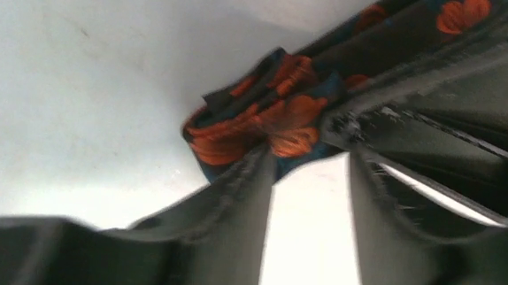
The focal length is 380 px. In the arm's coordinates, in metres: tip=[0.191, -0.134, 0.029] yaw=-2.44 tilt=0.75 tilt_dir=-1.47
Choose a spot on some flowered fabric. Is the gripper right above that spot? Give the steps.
Flowered fabric: pixel (265, 109)
Where the gripper would land: (302, 150)
Gap right in the image ≈ -0.013 m
Gap up in the image ≈ 0.017 m
Image right, in the arm's axes = (cos(yaw), sin(yaw)) = (cos(-2.44), sin(-2.44)) = (-0.764, -0.645)
Image up, in the arm's axes = (-sin(yaw), cos(yaw)) = (0.645, -0.764)
Move = gap right × image right + gap up × image up = -0.013 × (-0.764, -0.645) + 0.017 × (0.645, -0.764) = (0.021, -0.005) m
New position = tip + move = (0.191, -0.134) + (0.021, -0.005) = (0.212, -0.139) m
Length of the move = √(0.021² + (-0.005)²) = 0.022 m
Lined up (within 0.02 m)? 0.022 ≥ 0.02, so no
